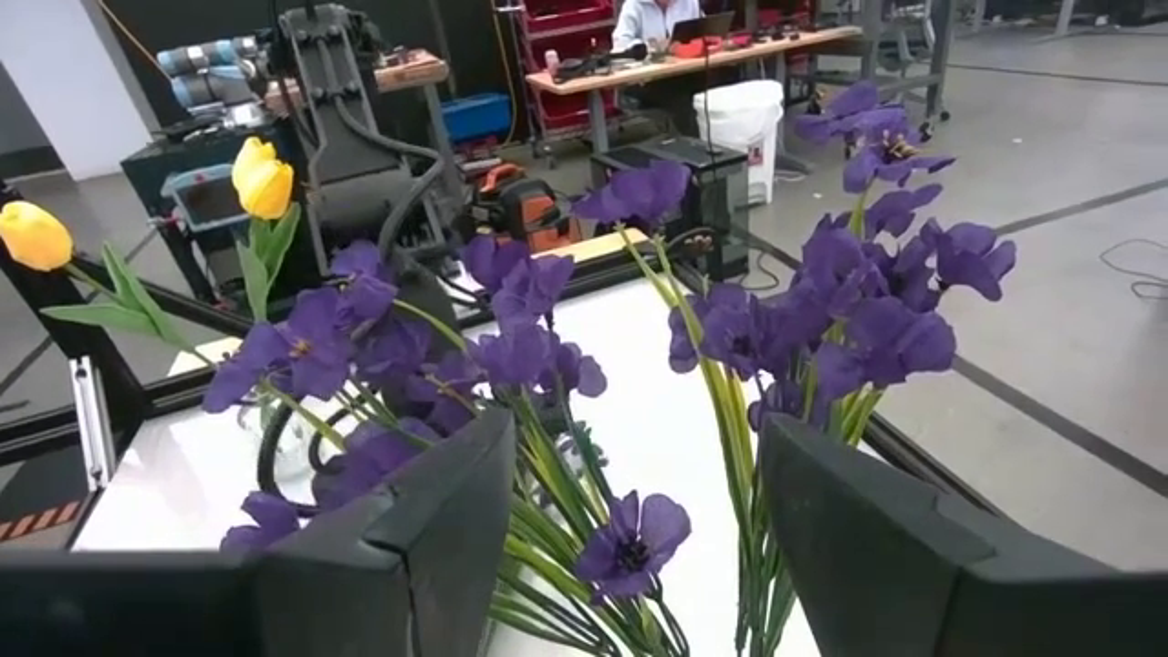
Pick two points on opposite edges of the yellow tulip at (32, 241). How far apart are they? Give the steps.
Actual size ≈ 3.8 cm
Edge pixels: (22, 263), (47, 212)
Size in the image = √((47 - 22)² + (263 - 212)²) = 57 px
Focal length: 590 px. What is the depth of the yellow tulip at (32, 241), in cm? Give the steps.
Depth = focal length × actual size / size in the image = 590 × 3.8 / 57 = 39.3 cm
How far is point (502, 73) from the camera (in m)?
4.339
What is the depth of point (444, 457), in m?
0.081
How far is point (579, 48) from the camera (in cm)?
398.7
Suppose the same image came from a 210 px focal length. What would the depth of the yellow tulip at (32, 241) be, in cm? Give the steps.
Depth = focal length × actual size / size in the image = 210 × 3.8 / 57 = 14.0 cm
